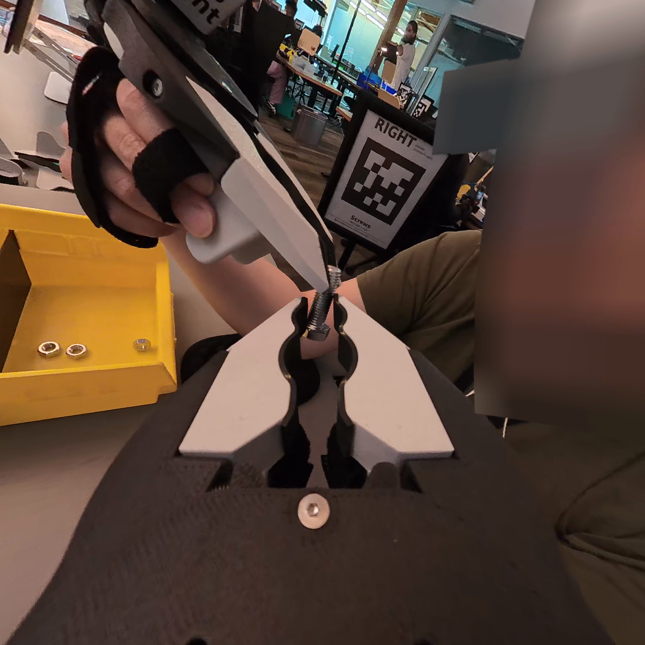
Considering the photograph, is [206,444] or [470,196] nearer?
[206,444]

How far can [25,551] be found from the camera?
0.679ft

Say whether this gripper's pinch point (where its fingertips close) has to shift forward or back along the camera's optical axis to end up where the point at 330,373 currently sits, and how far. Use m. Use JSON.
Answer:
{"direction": "forward", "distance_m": 0.290}

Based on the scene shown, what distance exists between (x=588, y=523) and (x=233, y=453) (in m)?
0.352

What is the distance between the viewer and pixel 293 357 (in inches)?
4.23

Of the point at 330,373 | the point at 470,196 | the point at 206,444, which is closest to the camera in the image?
the point at 206,444

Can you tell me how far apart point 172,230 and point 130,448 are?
0.485ft

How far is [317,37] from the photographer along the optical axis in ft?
12.805

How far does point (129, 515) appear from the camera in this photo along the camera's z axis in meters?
0.053

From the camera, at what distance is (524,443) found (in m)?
0.302

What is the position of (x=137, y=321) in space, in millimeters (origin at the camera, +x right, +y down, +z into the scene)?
(-249, -1, 364)

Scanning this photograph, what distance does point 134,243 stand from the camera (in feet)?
0.558

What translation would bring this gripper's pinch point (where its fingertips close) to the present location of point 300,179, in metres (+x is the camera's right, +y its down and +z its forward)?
(-0.234, -1.536, 2.783)

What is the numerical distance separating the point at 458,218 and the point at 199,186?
142.4 centimetres

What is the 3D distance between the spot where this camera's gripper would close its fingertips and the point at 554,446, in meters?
0.314

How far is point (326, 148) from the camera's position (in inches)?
163.91

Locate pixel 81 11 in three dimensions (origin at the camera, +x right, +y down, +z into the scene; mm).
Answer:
(-990, -1277, 1111)

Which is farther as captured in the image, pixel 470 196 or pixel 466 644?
pixel 470 196

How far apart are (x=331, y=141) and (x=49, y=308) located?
5100 millimetres

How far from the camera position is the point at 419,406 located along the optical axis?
0.075m

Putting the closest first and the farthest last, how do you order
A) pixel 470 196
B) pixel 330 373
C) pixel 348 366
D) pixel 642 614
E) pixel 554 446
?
pixel 348 366
pixel 642 614
pixel 554 446
pixel 330 373
pixel 470 196

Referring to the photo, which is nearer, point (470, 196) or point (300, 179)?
point (470, 196)

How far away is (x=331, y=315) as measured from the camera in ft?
1.248

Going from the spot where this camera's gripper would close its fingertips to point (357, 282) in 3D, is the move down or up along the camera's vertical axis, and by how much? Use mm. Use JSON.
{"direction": "up", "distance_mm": 42}

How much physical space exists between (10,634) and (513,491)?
0.330 m

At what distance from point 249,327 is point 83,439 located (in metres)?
0.195

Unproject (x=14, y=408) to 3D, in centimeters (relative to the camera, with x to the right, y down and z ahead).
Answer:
(-25.6, 7.2, 22.6)
